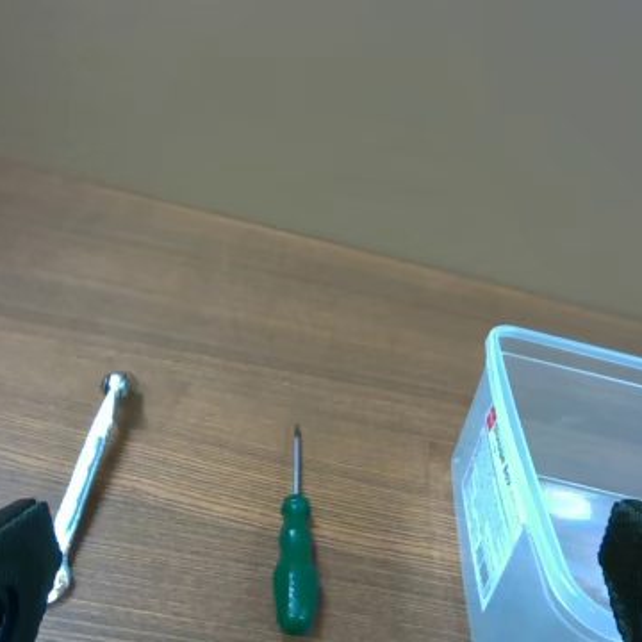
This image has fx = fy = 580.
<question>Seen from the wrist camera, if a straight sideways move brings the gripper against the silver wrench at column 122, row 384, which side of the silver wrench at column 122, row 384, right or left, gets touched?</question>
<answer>right</answer>
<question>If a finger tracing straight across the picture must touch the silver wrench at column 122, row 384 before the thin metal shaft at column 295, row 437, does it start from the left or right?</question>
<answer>left</answer>
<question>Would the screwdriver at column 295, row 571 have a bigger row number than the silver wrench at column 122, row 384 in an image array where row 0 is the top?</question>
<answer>yes</answer>
